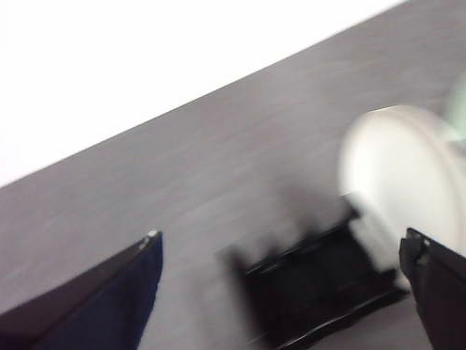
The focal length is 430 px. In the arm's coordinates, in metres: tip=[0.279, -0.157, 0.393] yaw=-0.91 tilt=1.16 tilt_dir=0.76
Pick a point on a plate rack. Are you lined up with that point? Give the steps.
Plate rack: pixel (318, 284)
Where the gripper would land, going straight down: below the image
Offset right in the image ~ -0.038 m
Offset up in the image ~ 0.181 m
Image right, in the arm's axes = (cos(yaw), sin(yaw)) = (cos(-0.91), sin(-0.91)) = (0.614, -0.790)
Image up, in the arm's axes = (-sin(yaw), cos(yaw)) = (0.790, 0.614)
Move = offset right * image right + offset up * image up = -0.038 * (0.614, -0.790) + 0.181 * (0.790, 0.614) = (0.120, 0.141) m
Target = tip + move = (0.279, -0.157) + (0.120, 0.141) = (0.399, -0.016) m
Distance to move = sqrt(0.120**2 + 0.141**2) = 0.185 m
Lined up (within 0.02 m)? 0.185 >= 0.02, so no
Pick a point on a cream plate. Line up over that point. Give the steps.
Cream plate: pixel (408, 180)
Where the gripper would land, going straight down: below the image
Offset right in the image ~ 0.083 m
Offset up in the image ~ 0.252 m
Image right, in the arm's axes = (cos(yaw), sin(yaw)) = (cos(-0.91), sin(-0.91)) = (0.614, -0.790)
Image up, in the arm's axes = (-sin(yaw), cos(yaw)) = (0.790, 0.614)
Move = offset right * image right + offset up * image up = 0.083 * (0.614, -0.790) + 0.252 * (0.790, 0.614) = (0.250, 0.089) m
Target = tip + move = (0.279, -0.157) + (0.250, 0.089) = (0.529, -0.068) m
Distance to move = sqrt(0.250**2 + 0.089**2) = 0.265 m
Lined up before moving (within 0.02 m)? 0.265 >= 0.02, so no
